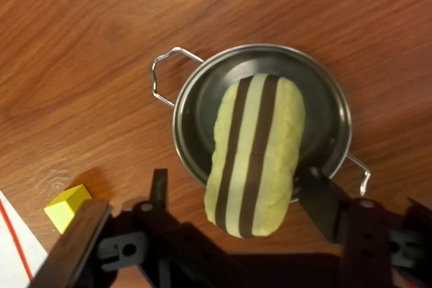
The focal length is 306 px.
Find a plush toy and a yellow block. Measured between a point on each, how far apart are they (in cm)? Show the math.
Plush toy: at (255, 154), depth ≈ 15.5 cm
Yellow block: at (68, 207), depth ≈ 26.3 cm
Offset across the image ≈ 14.3 cm
Depth offset = 26.3 - 15.5 = 10.8 cm
Distance = √(offset across the image² + depth offset²) = √(14.3² + 10.8²) = 17.9 cm
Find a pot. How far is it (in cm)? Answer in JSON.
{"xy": [318, 100], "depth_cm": 16.8}
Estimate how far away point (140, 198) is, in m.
0.26
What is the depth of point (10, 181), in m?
0.31
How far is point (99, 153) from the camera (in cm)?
26.4
